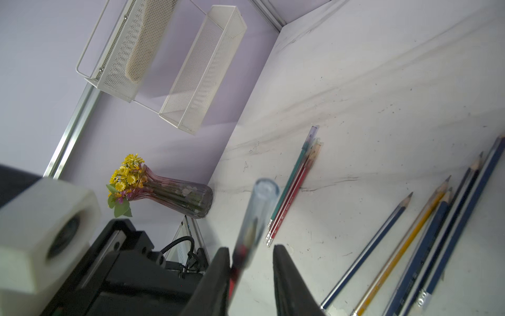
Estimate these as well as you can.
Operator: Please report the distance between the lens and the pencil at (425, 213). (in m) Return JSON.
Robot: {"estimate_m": 0.184}
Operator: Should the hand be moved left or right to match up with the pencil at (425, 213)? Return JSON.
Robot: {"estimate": "right"}
